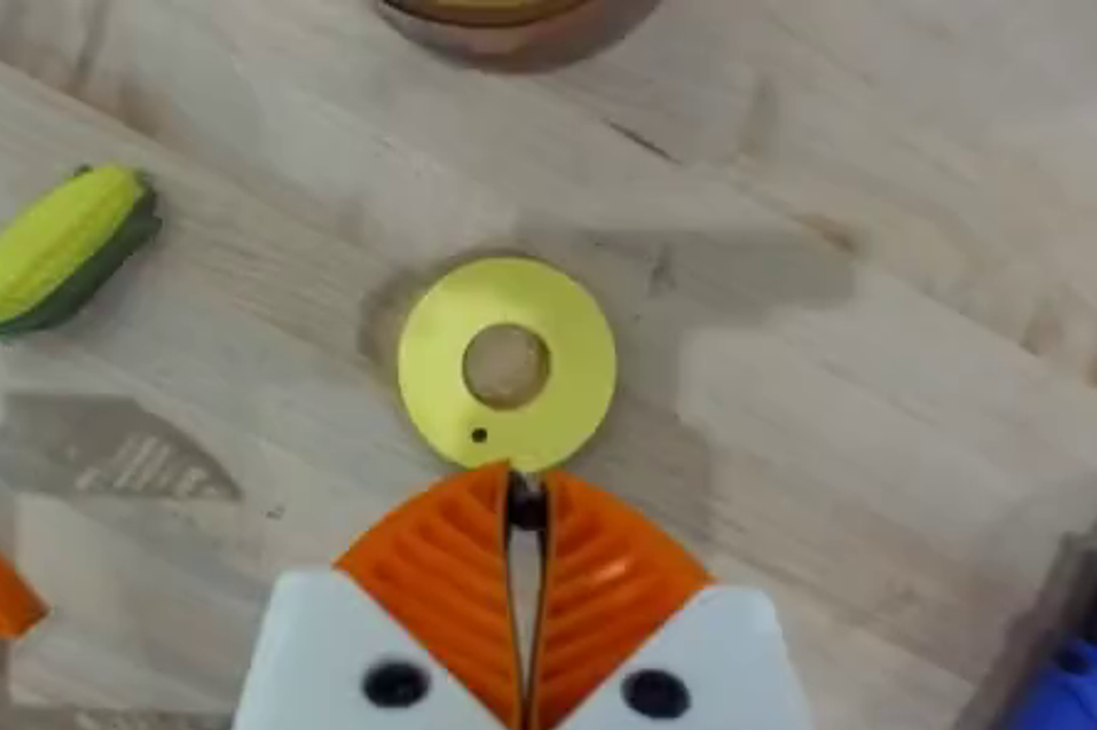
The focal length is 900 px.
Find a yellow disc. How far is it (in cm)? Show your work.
Location: (505, 367)
Endpoints: (399, 365), (616, 365)
Apparent size = 616 - 399 = 217 px
Physical size ~ 8.7 cm
Distance from the camera = focal length * physical size / apparent size = 900 * 8.7 / 217 = 36.1 cm
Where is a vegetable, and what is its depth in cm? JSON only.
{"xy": [57, 247], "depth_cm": 33.7}
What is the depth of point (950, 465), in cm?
38.8
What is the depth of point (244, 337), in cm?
37.3
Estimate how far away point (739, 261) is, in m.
0.371
